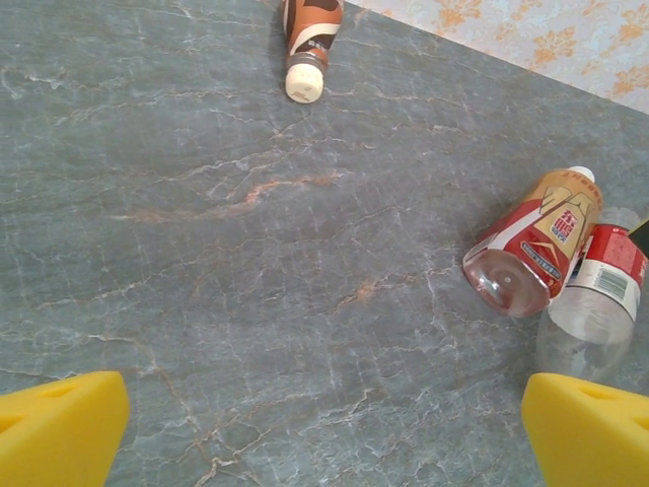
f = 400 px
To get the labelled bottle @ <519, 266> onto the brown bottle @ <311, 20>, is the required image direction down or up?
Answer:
Up.
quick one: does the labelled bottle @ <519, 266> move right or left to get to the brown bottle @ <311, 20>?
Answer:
Left.
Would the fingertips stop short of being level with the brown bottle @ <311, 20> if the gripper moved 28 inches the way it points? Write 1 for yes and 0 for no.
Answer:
0
